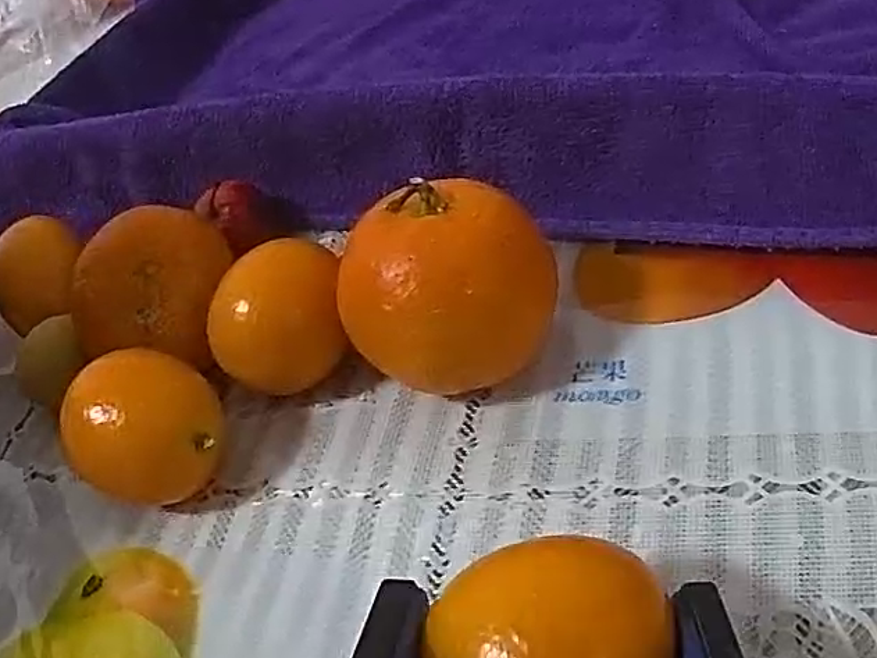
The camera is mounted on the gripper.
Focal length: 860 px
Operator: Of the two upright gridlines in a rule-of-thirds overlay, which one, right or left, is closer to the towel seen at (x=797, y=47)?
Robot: right
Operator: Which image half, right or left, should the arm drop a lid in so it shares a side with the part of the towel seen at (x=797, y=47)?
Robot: right
